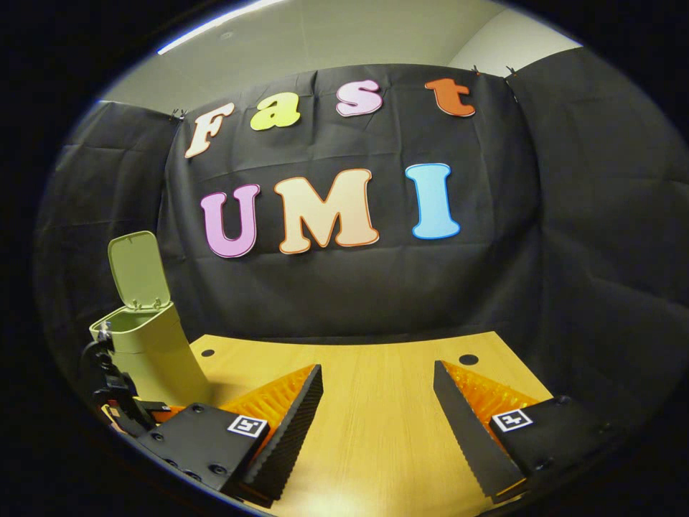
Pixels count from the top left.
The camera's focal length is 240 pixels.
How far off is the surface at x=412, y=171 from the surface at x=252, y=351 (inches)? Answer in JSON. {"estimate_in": 36.3}
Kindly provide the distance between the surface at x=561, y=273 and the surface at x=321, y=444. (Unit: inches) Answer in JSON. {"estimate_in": 37.3}
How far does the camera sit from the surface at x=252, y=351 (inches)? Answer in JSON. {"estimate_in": 28.8}
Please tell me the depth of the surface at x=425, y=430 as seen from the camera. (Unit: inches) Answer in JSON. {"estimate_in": 12.3}
